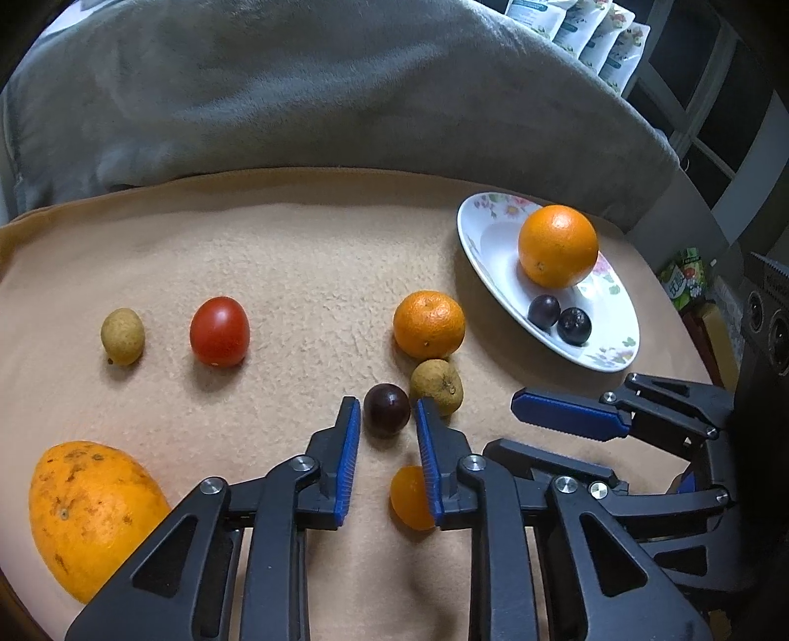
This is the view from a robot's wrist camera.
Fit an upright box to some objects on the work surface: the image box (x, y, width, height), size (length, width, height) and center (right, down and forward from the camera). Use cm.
red tomato: [190, 296, 60, 71], [2.7, 2.6, 2.5], [-7.9, 0.8, 12.5] cm
small orange fruit: [393, 290, 73, 70], [3.2, 3.1, 2.8], [1.5, 0.6, 15.3] cm

